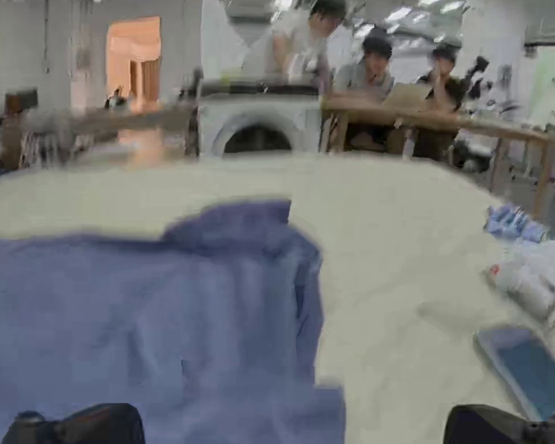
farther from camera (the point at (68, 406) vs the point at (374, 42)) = The point at (374, 42)
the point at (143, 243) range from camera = 453 millimeters
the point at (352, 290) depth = 378 millimeters
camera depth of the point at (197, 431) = 194 millimeters
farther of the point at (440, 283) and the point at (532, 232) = The point at (532, 232)
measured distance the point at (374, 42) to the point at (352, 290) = 2248 millimeters
